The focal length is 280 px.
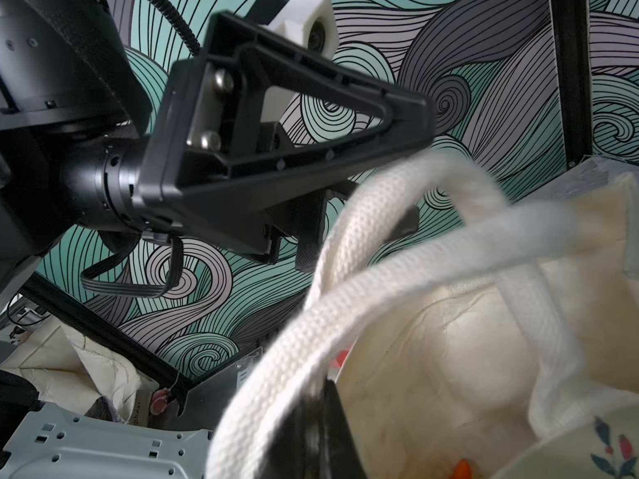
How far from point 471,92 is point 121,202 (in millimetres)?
577

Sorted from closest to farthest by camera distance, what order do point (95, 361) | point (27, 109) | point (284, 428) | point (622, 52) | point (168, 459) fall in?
1. point (284, 428)
2. point (27, 109)
3. point (168, 459)
4. point (622, 52)
5. point (95, 361)

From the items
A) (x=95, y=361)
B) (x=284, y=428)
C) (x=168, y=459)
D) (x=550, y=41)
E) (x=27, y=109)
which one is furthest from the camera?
(x=95, y=361)

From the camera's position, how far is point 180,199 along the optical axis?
8.4 centimetres

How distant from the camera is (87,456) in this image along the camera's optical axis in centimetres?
27.7

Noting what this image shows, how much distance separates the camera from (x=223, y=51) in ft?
0.30

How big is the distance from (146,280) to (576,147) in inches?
36.02

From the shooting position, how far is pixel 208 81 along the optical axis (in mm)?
89

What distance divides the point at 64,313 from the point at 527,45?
983 mm

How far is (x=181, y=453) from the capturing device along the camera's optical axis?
323 mm

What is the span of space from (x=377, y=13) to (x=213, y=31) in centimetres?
44.6

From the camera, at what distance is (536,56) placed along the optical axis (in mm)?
501

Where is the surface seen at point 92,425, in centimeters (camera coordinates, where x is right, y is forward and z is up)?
(-25.0, 30.1, -19.1)

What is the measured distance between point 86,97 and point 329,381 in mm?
160

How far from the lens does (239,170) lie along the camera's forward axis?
0.286 feet

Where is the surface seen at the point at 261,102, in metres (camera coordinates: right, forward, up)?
(-0.022, 0.103, 0.048)

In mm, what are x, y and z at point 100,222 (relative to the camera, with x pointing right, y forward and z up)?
(-117, 145, 9)

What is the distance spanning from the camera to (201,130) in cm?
8.8

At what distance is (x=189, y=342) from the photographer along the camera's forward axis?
2.154 feet

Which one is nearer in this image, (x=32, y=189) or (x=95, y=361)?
(x=32, y=189)

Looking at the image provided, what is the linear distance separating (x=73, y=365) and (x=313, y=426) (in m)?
0.84
